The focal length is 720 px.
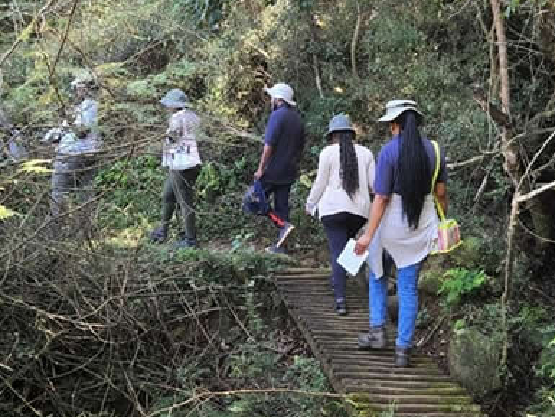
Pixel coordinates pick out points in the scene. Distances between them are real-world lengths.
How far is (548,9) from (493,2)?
51cm

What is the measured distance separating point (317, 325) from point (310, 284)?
1197 millimetres

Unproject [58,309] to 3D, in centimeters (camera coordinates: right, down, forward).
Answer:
(-201, 93, 661)

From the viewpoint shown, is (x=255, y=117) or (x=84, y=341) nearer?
(x=84, y=341)

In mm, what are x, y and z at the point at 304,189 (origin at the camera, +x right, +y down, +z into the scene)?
(397, -273, 10377)

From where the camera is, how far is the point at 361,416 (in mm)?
4917

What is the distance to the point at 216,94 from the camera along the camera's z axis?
12.1 m

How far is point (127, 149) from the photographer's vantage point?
669 centimetres

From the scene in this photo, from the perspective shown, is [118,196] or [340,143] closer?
[340,143]

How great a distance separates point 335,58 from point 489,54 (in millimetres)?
3340

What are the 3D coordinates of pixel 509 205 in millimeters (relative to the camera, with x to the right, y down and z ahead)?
(2670, -34, 8217)

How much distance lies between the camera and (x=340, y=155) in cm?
649

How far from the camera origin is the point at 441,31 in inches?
354

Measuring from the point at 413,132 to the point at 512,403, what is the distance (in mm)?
2395

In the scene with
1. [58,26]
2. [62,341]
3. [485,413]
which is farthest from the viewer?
[58,26]

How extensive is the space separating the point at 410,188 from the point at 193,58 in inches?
302

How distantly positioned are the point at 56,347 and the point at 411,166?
370 centimetres

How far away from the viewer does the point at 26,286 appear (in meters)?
6.44

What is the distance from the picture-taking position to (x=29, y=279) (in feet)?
21.4

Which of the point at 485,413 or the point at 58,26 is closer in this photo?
the point at 485,413

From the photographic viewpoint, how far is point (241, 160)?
12169 millimetres

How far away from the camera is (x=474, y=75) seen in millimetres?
8542

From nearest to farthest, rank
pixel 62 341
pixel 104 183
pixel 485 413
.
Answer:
pixel 485 413
pixel 62 341
pixel 104 183
